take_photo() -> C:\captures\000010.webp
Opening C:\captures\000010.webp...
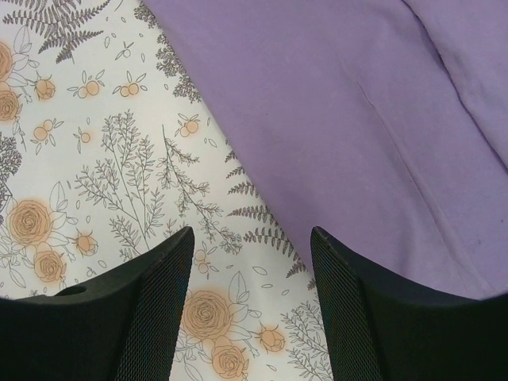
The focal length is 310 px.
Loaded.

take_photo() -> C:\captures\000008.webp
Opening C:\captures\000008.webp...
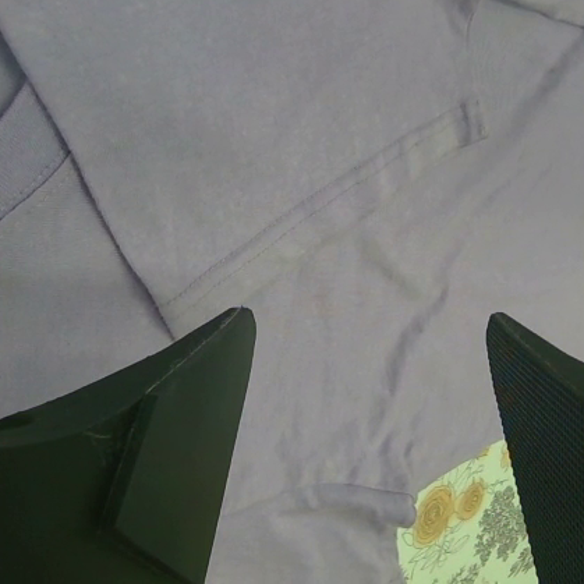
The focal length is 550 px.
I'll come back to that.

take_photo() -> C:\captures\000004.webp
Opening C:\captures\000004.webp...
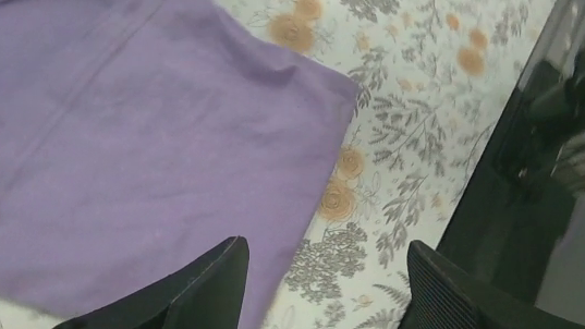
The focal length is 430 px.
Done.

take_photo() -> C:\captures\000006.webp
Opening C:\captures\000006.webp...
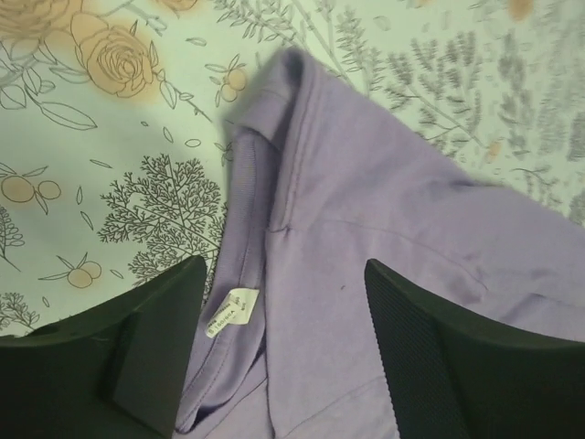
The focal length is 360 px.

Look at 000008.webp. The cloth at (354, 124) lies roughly 4.6 inches from the fingertips.
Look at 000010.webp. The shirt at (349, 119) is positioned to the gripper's right.
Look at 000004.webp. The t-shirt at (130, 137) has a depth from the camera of 13.1 inches.
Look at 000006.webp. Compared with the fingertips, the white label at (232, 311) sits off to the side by 1.2 inches left.
